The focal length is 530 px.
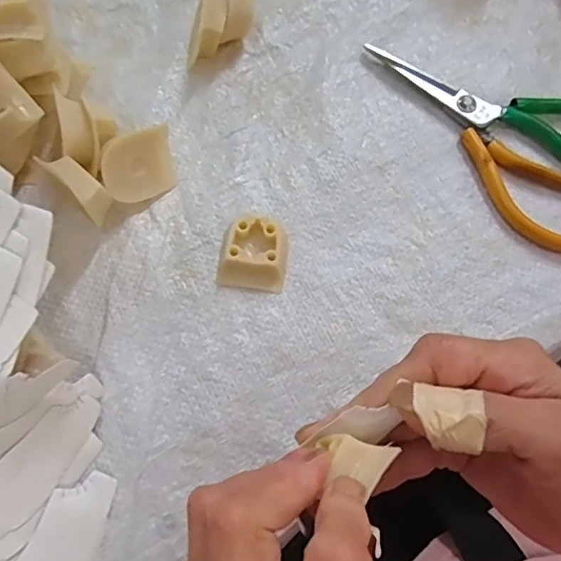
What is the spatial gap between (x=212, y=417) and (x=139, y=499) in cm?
5.3

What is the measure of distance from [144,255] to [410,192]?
0.167 meters

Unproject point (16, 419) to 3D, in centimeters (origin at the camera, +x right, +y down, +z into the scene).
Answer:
(-12.3, 6.5, 24.4)

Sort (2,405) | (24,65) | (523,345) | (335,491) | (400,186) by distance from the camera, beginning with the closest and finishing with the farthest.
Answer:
(335,491)
(523,345)
(2,405)
(24,65)
(400,186)

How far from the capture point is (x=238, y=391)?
0.287 metres

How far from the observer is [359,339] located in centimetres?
30.0

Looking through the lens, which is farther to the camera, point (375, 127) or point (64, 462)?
point (375, 127)

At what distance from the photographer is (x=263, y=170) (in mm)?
332

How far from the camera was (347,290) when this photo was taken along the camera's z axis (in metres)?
0.311

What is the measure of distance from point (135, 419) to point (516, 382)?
0.185 m

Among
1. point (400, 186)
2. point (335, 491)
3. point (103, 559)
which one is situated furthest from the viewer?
point (400, 186)

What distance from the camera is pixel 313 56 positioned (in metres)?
0.363

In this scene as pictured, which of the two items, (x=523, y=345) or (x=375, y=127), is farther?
(x=375, y=127)

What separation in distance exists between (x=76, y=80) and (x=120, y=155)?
0.084 metres

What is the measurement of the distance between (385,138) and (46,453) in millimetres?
267

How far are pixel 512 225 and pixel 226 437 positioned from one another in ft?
0.686

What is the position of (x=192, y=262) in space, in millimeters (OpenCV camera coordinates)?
(-52, -11, 311)

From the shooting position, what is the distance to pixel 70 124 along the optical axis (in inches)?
11.63

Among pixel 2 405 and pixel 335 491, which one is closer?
pixel 335 491

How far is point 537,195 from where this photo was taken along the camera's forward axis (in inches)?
13.17

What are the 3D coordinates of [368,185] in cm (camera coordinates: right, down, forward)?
(5.5, -5.9, 33.4)

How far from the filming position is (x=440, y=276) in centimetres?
31.6

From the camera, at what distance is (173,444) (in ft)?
0.906
